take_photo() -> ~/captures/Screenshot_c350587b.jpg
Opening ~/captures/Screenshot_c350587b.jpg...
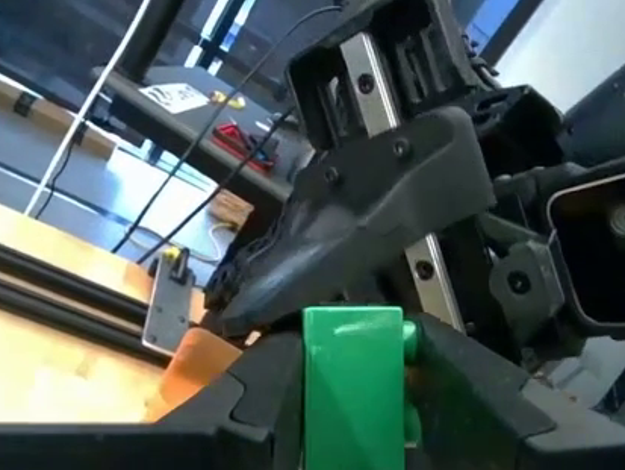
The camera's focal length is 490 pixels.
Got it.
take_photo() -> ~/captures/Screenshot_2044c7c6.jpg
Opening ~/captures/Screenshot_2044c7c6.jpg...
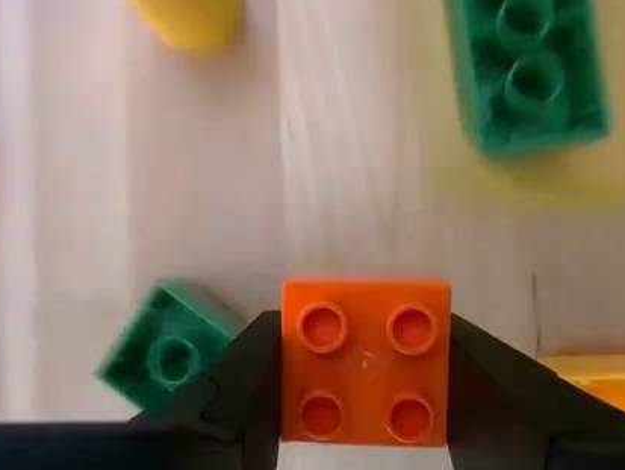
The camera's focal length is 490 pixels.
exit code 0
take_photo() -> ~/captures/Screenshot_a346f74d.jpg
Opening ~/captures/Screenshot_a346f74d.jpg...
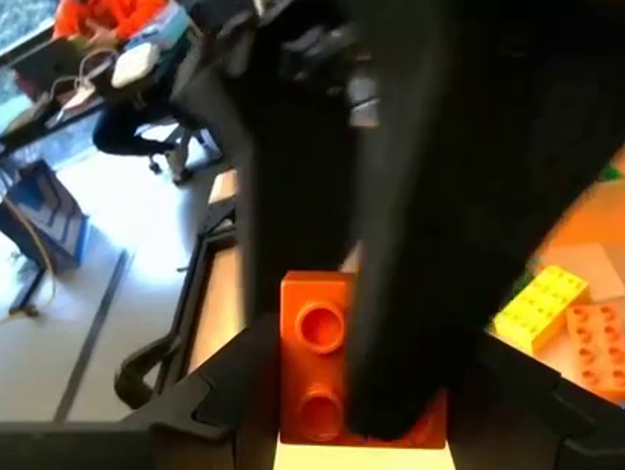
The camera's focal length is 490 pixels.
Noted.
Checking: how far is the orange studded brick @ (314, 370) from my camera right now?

9.1 centimetres

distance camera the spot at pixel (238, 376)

7.2 centimetres

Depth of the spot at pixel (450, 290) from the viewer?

7.5 centimetres

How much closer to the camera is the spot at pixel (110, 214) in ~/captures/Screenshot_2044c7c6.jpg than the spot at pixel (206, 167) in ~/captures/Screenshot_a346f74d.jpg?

270.9 centimetres

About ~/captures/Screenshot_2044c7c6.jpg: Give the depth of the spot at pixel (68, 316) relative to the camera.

15.2 centimetres

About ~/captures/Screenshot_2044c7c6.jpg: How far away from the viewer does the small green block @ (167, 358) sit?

12.7 centimetres

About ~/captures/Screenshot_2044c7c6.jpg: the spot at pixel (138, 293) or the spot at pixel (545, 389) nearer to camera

the spot at pixel (545, 389)

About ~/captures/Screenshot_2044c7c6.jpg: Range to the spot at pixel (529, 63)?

12.0 centimetres

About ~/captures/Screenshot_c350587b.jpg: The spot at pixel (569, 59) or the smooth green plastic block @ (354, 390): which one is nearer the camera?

the smooth green plastic block @ (354, 390)

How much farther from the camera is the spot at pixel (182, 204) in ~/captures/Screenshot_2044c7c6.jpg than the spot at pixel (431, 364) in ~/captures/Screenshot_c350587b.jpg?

6.6 centimetres

